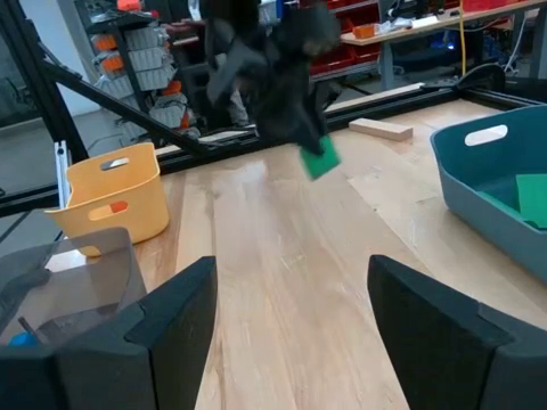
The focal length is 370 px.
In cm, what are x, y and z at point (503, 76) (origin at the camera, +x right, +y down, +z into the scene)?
(42.0, -23.5, 69.1)

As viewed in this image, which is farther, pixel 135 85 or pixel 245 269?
pixel 135 85

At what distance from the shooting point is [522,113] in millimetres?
390

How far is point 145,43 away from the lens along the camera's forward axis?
242.3cm

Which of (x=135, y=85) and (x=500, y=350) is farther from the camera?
(x=135, y=85)

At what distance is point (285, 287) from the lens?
338 millimetres

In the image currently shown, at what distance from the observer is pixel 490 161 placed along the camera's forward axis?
1.370 ft

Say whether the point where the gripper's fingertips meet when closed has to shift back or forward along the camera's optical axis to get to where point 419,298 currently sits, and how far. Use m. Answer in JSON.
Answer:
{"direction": "back", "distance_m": 0.031}

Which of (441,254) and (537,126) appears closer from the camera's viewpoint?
(441,254)

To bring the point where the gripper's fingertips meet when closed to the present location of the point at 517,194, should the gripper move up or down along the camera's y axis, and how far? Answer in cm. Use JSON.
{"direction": "up", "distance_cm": 2.9}

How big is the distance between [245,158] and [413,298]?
59.8cm

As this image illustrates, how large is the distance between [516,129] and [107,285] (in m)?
0.45

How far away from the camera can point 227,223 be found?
1.526 ft

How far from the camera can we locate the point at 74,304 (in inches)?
14.13

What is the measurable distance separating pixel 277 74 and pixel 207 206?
0.23m

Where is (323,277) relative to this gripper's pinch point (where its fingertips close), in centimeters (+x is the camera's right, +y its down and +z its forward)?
(4.0, 4.8, 23.2)

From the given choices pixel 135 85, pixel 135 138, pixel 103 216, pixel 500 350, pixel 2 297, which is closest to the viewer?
pixel 500 350

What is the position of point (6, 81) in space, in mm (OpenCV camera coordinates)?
(-3521, -1629, 4627)

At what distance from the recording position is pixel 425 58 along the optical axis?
9.836 ft

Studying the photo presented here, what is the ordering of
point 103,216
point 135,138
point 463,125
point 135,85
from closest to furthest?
1. point 463,125
2. point 103,216
3. point 135,85
4. point 135,138

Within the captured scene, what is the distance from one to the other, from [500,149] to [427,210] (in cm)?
10.6

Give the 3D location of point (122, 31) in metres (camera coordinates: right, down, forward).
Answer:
(-0.975, -1.119, 2.311)

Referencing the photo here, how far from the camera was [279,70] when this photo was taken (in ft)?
1.21

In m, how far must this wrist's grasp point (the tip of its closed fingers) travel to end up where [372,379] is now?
0.17

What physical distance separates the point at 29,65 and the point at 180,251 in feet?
1.33

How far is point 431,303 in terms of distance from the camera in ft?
0.25
